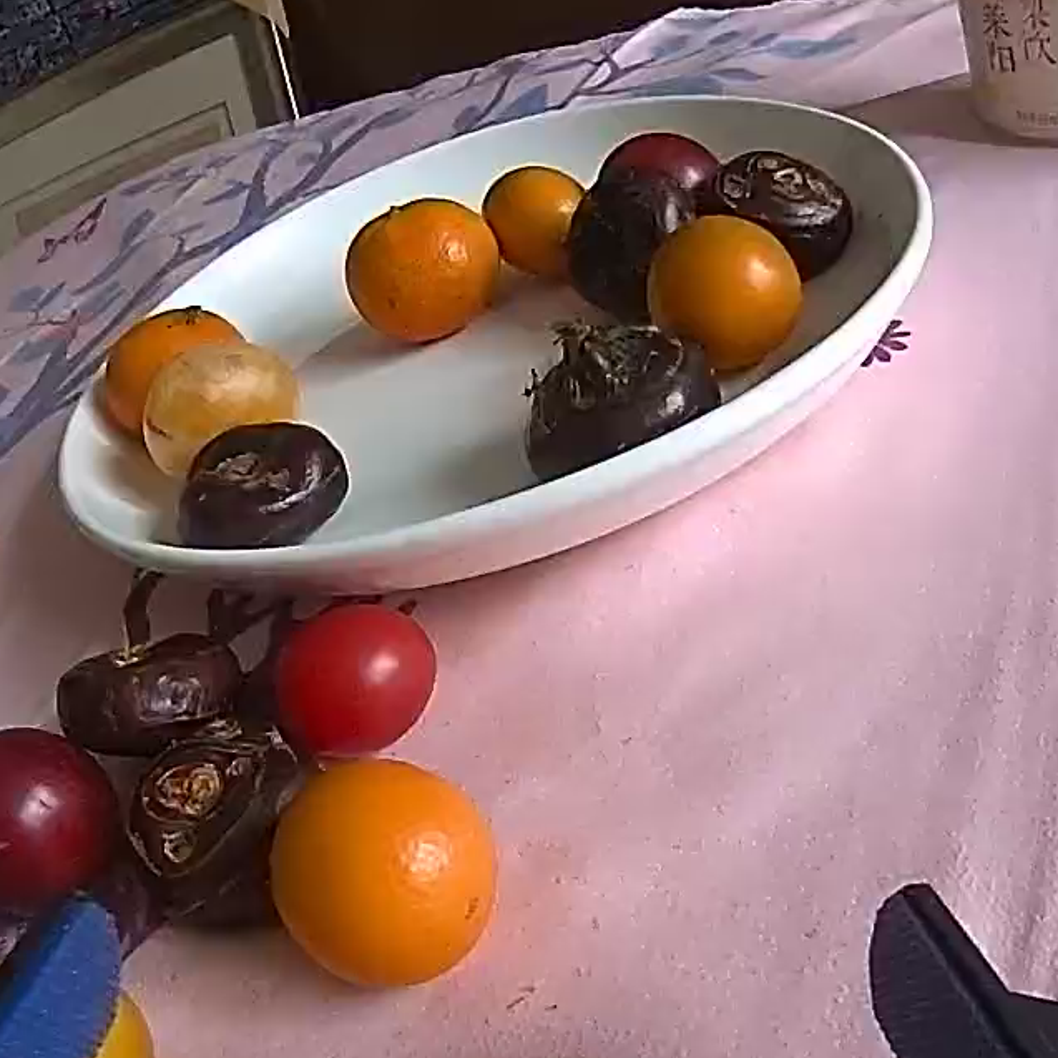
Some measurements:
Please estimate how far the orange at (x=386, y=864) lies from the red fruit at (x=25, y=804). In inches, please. 3.3
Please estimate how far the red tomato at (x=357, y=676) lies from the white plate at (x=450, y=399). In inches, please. 4.5
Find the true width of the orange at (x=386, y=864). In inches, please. 1.3
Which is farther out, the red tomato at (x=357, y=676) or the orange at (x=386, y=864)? red tomato
